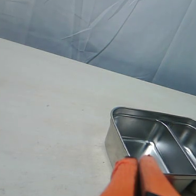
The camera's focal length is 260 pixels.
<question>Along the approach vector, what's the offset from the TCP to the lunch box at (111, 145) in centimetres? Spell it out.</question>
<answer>Twenty-seven centimetres</answer>
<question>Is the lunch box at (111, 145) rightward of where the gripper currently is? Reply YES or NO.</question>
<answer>NO</answer>
